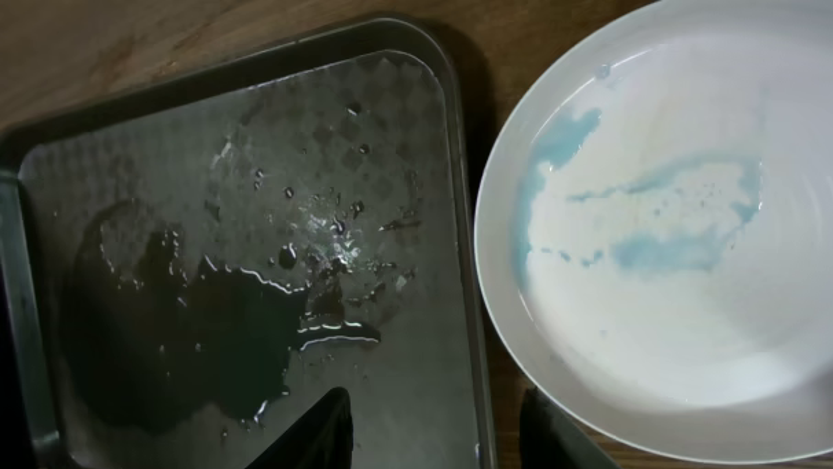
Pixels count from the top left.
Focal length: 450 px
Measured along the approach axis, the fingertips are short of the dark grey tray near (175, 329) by 190 mm.
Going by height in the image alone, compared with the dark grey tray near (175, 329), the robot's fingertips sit lower.
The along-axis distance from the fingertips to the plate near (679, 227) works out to 113 mm.
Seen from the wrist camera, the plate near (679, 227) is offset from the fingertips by 108 mm right.
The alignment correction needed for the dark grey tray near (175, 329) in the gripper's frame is 188 mm left and 115 mm down.
